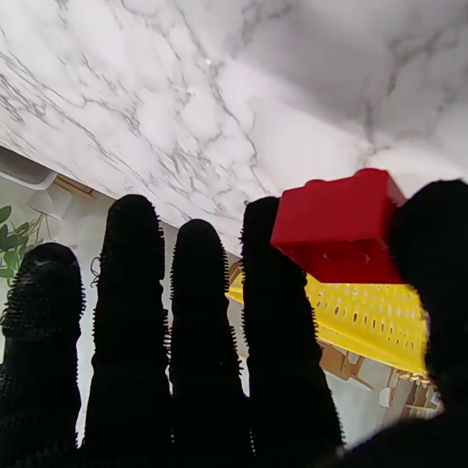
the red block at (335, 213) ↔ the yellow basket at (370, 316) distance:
192 mm.
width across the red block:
28 mm.
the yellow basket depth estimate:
247 mm.
